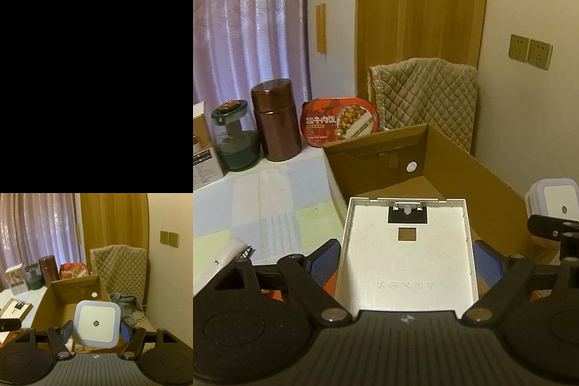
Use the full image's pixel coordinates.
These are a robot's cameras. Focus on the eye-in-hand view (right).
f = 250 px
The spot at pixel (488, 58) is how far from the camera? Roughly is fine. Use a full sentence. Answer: The camera is separated from the spot at pixel (488, 58) by 796 millimeters.
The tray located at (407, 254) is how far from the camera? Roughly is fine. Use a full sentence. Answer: The camera is separated from the tray located at (407, 254) by 155 millimeters.
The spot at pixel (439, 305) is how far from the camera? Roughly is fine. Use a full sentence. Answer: The camera is separated from the spot at pixel (439, 305) by 132 millimeters.
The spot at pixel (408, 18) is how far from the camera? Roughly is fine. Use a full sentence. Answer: The camera is separated from the spot at pixel (408, 18) by 623 millimeters.
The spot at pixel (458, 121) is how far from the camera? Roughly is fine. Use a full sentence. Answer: The camera is separated from the spot at pixel (458, 121) by 863 millimeters.
